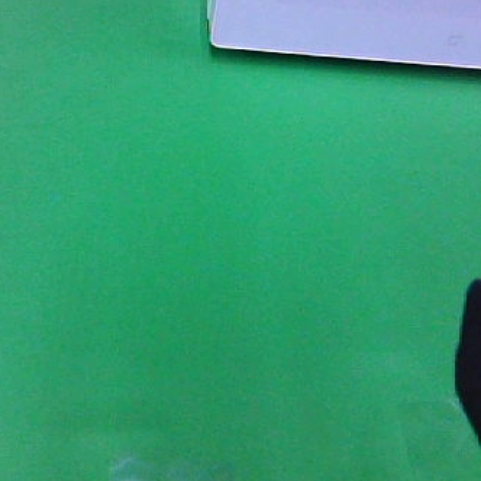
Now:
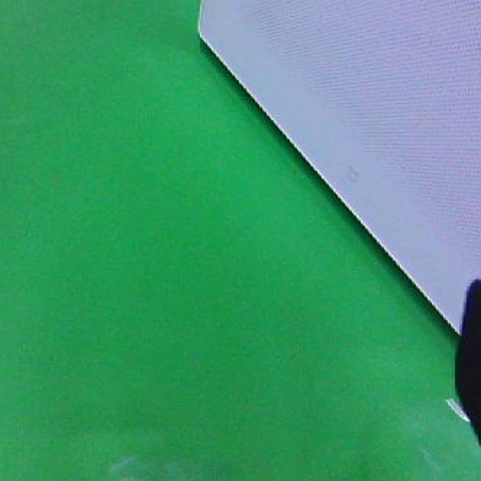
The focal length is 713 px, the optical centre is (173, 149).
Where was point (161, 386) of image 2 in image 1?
[162, 386]
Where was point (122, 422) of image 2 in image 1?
[123, 422]
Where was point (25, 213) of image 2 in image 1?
[25, 213]
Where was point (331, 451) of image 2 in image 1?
[332, 451]
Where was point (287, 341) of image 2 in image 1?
[288, 340]
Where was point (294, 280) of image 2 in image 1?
[296, 279]
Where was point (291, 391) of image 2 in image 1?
[293, 391]
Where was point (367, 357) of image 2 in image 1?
[369, 356]
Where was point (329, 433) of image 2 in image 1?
[331, 433]
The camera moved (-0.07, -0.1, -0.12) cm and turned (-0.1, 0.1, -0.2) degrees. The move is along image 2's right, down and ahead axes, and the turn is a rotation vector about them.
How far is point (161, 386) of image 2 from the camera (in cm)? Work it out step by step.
In image 1: (162, 386)
Lens distortion: small
Without the rotation = (162, 386) rotated by (0.1, -0.1, 0.2) degrees = (160, 385)
Disparity in x = 160 - 161 = -1 px, too small to triangulate
Estimated depth ~ 37.4 cm
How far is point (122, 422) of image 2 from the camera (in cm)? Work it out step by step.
In image 1: (123, 422)
Lens distortion: small
Without the rotation = (123, 422) rotated by (0.1, -0.1, 0.2) degrees = (121, 420)
Disparity in y = 420 - 422 = -2 px, too small to triangulate
Estimated depth ~ 36.0 cm
